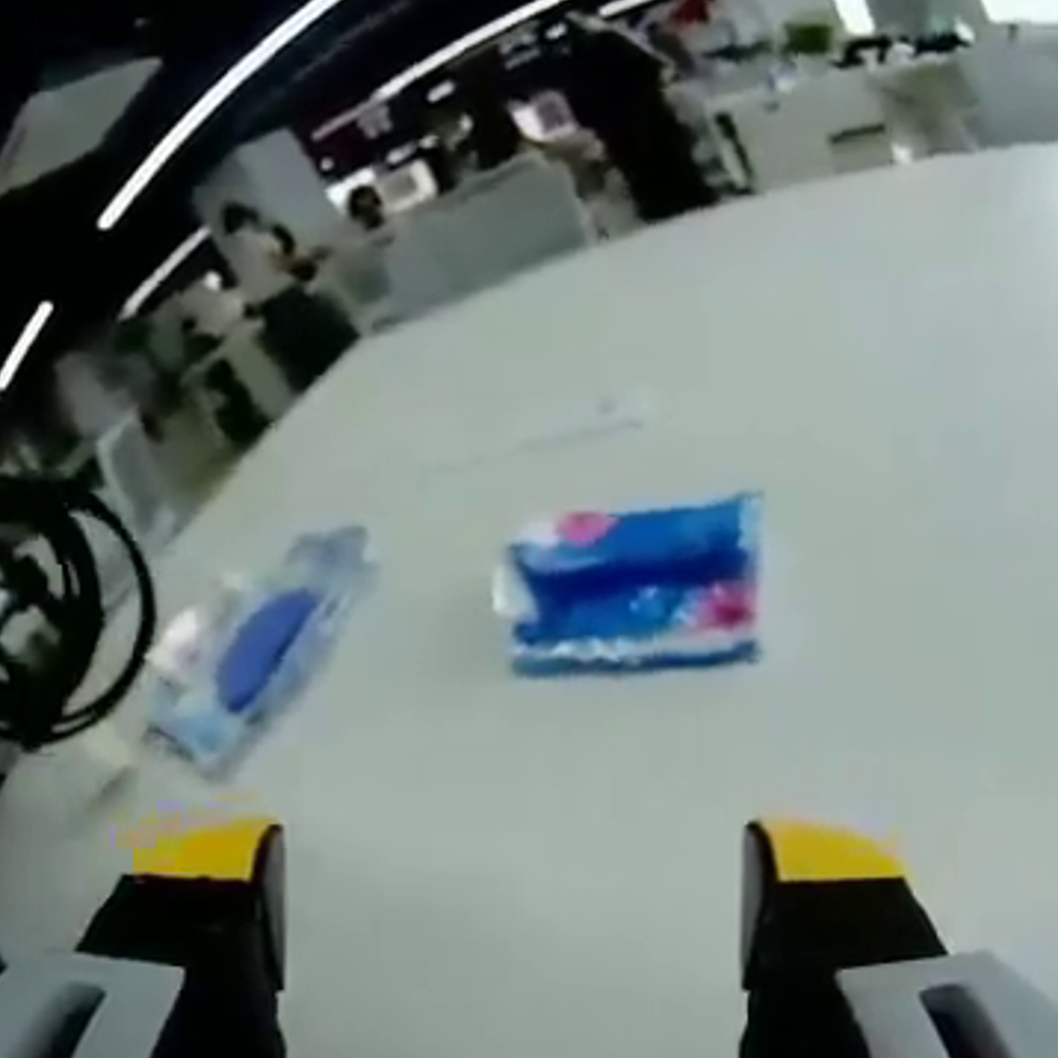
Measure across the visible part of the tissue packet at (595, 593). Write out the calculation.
Real size ≈ 13.7 cm
Endpoints: (494, 604), (759, 576)
Size in pixels = √((759 - 494)² + (604 - 576)²) = 266 px
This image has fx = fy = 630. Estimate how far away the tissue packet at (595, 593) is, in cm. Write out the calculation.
Depth = focal length × real size / size in pixels = 630 × 13.7 / 266 = 32.4 cm
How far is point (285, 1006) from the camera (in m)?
0.221
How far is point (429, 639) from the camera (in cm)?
38.1
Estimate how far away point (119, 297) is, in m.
3.995
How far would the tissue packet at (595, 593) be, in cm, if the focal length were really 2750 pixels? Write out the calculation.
Depth = focal length × real size / size in pixels = 2750 × 13.7 / 266 = 141.6 cm
